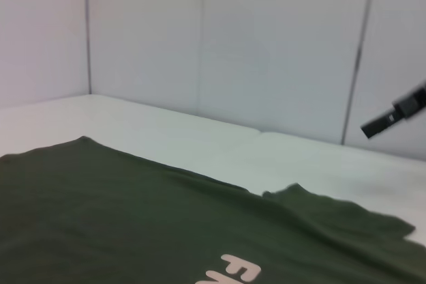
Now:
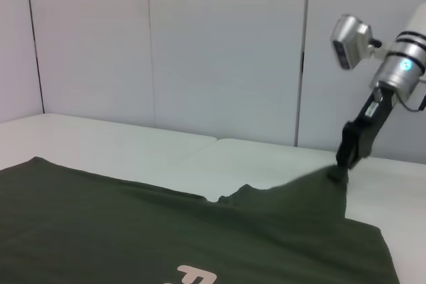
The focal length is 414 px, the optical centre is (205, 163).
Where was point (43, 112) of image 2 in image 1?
[90, 93]
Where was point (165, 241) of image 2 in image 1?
[209, 229]
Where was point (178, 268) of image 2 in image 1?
[222, 257]
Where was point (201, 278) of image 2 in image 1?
[245, 269]
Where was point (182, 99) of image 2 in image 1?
[228, 89]
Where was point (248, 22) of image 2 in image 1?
[304, 14]
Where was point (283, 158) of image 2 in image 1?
[328, 156]
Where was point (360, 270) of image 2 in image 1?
[410, 277]
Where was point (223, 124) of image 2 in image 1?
[268, 117]
